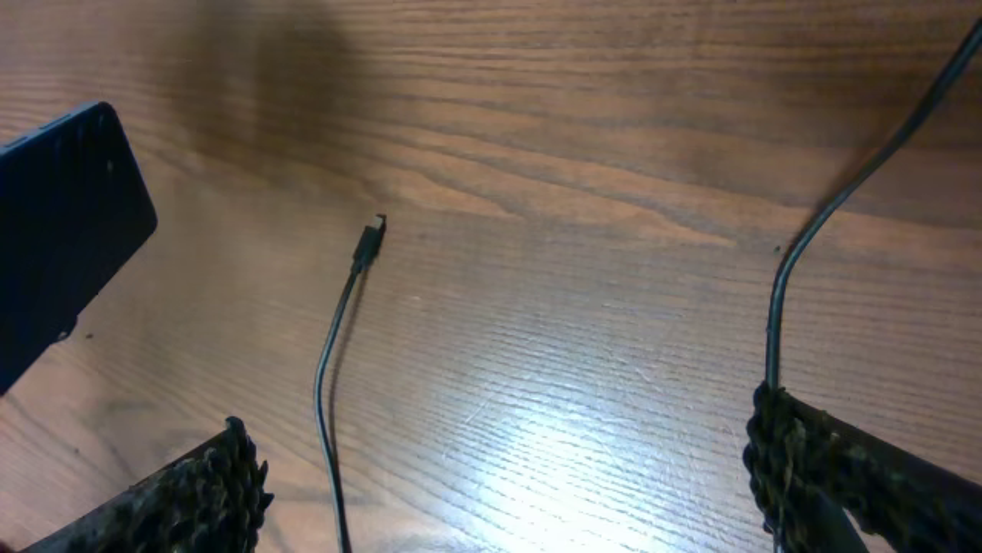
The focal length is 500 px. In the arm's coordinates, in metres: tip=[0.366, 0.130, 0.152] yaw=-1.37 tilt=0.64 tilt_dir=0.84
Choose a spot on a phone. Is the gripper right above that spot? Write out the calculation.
Phone: pixel (77, 208)
Where the gripper would land: (622, 368)
Offset right in the image ≈ -0.231 m
Offset up in the image ≈ 0.074 m
Image right, in the arm's axes = (cos(yaw), sin(yaw)) = (cos(-1.37), sin(-1.37)) = (0.199, -0.980)
Image up, in the arm's axes = (-sin(yaw), cos(yaw)) = (0.980, 0.199)
Move = offset right × image right + offset up × image up = -0.231 × (0.199, -0.980) + 0.074 × (0.980, 0.199) = (0.027, 0.241) m
New position = tip + move = (0.366, 0.130) + (0.027, 0.241) = (0.393, 0.371) m
Distance to move = √(0.027² + 0.241²) = 0.243 m
Lined up (within 0.02 m)? 0.243 ≥ 0.02, so no
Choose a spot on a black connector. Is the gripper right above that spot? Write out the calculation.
Black connector: pixel (370, 245)
Where the gripper would land: (622, 368)
Offset right in the image ≈ -0.145 m
Offset up in the image ≈ 0.065 m
Image right, in the arm's axes = (cos(yaw), sin(yaw)) = (cos(-1.37), sin(-1.37)) = (0.199, -0.980)
Image up, in the arm's axes = (-sin(yaw), cos(yaw)) = (0.980, 0.199)
Move = offset right × image right + offset up × image up = -0.145 × (0.199, -0.980) + 0.065 × (0.980, 0.199) = (0.035, 0.155) m
New position = tip + move = (0.366, 0.130) + (0.035, 0.155) = (0.401, 0.285) m
Distance to move = √(0.035² + 0.155²) = 0.159 m
Lined up (within 0.02 m)? 0.159 ≥ 0.02, so no
